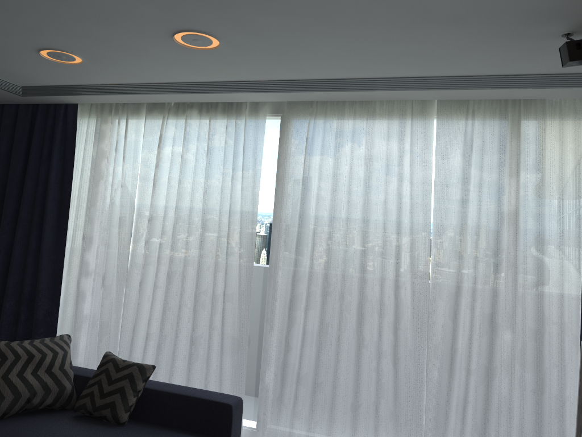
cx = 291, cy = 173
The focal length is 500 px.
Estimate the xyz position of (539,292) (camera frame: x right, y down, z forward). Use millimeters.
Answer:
(1557, 742, 3144)

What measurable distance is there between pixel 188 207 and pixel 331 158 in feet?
4.07

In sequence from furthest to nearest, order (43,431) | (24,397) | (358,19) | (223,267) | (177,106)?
(177,106) → (223,267) → (24,397) → (43,431) → (358,19)

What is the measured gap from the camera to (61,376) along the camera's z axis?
10.7 ft

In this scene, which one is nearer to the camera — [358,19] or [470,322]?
[358,19]

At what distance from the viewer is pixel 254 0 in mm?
2211

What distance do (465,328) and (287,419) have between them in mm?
1400

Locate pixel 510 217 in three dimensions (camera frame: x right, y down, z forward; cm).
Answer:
(145, 29, 332)

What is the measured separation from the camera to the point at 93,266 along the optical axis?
14.1ft

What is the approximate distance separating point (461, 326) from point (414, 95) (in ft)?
5.16

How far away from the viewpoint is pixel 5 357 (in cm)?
314

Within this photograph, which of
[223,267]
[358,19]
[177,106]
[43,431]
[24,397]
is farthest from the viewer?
[177,106]

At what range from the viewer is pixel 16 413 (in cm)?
314

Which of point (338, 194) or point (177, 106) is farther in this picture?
point (177, 106)

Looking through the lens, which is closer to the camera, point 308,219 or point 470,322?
point 470,322

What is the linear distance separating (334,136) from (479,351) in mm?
1769

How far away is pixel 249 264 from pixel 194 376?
0.95 metres

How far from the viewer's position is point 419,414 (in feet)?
10.8

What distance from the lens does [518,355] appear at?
318cm

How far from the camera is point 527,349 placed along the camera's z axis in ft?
10.4

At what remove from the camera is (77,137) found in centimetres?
445

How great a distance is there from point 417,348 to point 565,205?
133cm

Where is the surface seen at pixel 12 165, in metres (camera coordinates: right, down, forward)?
(-2.50, -0.08, 4.52)
